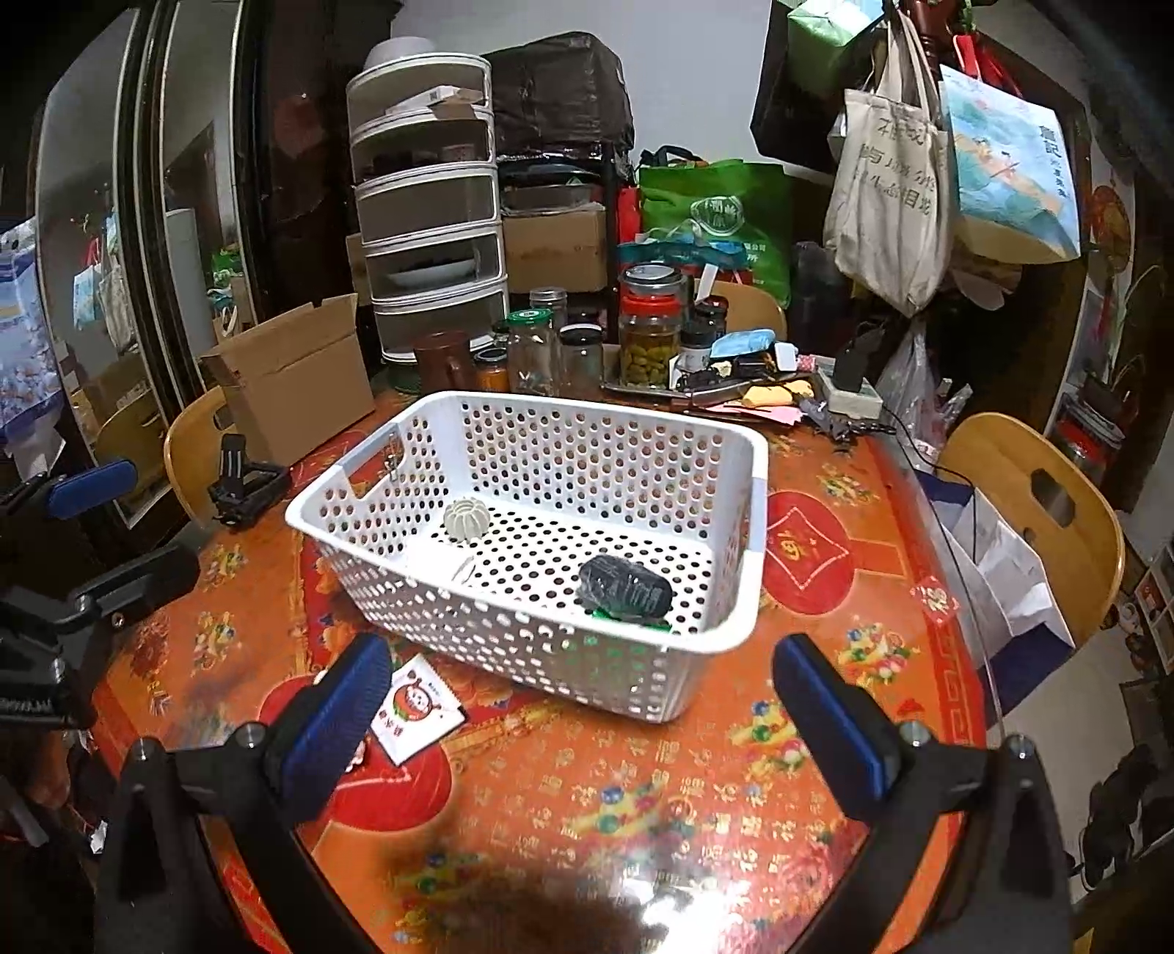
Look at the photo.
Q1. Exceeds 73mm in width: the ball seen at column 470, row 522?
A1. Nope

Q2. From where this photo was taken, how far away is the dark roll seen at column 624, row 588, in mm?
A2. 312mm

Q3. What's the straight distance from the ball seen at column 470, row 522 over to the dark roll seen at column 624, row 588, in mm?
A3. 164mm

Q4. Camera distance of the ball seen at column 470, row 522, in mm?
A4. 400mm

